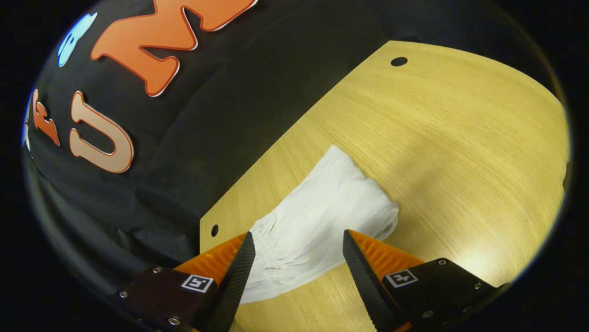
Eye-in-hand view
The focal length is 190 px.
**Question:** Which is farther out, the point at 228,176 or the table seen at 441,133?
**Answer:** The point at 228,176

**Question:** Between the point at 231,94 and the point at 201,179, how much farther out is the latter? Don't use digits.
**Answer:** One hundred seventy-four millimetres

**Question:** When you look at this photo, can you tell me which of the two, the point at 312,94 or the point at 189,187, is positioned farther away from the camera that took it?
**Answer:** The point at 189,187

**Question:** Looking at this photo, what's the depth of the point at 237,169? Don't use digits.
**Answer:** Six hundred sixteen millimetres

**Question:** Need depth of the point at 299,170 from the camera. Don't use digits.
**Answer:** Four hundred sixty-two millimetres

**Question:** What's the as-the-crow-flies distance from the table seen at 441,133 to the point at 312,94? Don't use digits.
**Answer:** Three hundred seventy-one millimetres

